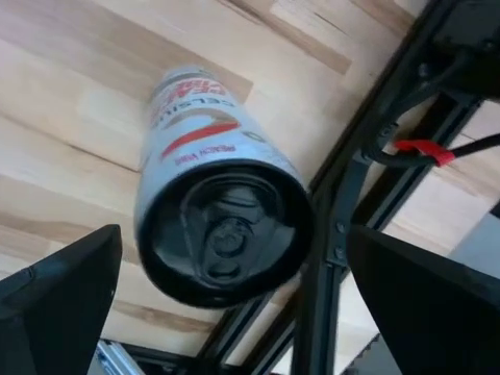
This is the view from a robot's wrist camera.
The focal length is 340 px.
* **jaws-to-can translation (cm; count right and up and forward as positive):** [-0.6, 1.2, -0.7]
